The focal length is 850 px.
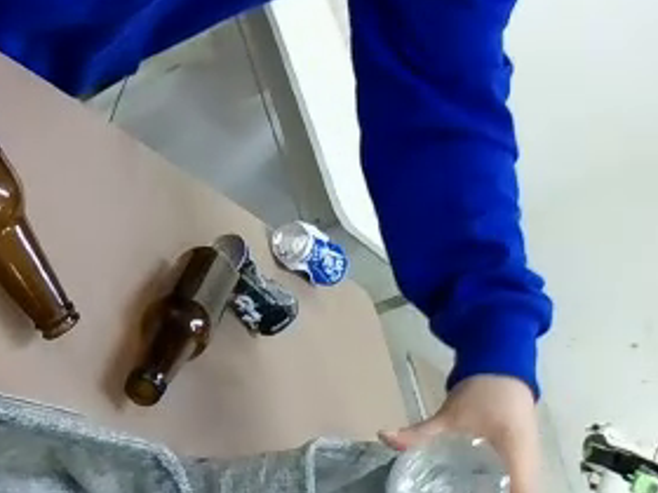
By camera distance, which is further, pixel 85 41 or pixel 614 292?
pixel 614 292

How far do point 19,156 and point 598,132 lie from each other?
3.008 meters

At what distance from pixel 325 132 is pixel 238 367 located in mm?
849

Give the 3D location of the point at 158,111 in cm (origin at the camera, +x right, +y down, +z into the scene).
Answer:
(-47.2, -38.9, 236.4)

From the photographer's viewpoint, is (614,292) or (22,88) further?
(614,292)

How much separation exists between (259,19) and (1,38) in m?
1.016

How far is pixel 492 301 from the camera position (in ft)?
2.237

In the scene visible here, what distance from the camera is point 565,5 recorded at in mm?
2401

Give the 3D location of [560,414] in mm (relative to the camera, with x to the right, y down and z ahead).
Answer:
(1076, 740, 3766)

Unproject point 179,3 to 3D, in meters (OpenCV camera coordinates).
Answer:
(-0.114, -0.198, 0.661)

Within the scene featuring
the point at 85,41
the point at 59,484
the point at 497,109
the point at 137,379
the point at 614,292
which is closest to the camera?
the point at 59,484

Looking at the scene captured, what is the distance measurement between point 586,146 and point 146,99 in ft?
6.060

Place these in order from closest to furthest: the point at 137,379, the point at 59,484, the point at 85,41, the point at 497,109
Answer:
the point at 59,484
the point at 137,379
the point at 85,41
the point at 497,109

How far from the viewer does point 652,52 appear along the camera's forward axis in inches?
108.82

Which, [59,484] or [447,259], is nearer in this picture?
[59,484]

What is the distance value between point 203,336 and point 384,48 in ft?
0.992

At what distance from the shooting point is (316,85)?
1.613m

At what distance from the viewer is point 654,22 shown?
258.8cm

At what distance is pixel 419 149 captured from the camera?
72.8 cm

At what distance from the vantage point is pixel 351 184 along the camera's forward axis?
156.1 centimetres

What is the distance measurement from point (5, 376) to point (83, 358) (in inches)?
3.38

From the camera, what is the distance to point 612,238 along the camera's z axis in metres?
3.867

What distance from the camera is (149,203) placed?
2.361ft
